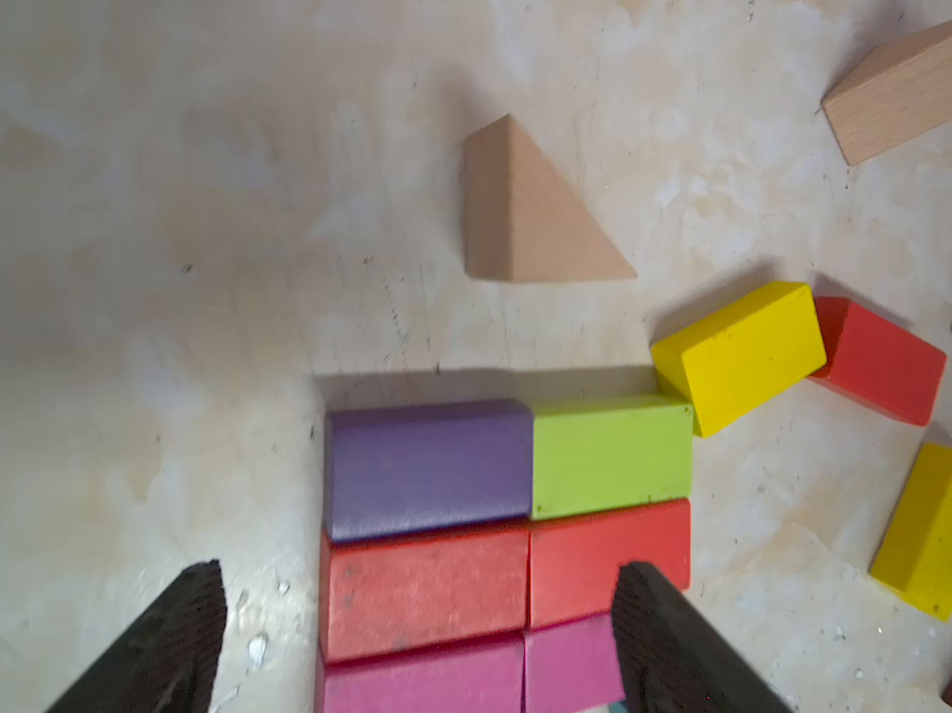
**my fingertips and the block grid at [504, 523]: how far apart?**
The fingertips are 3.0in from the block grid at [504, 523].

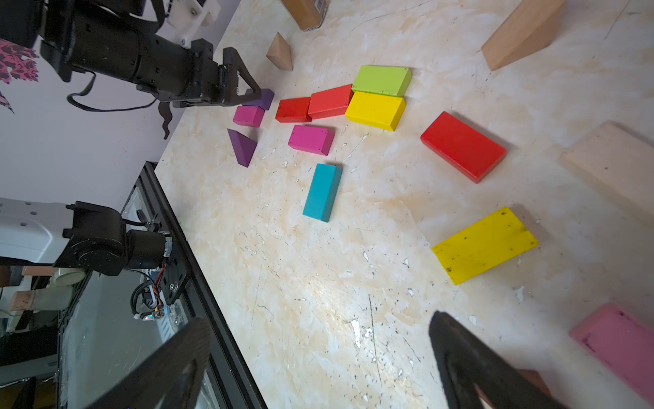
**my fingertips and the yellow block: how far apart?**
The fingertips are 5.8in from the yellow block.

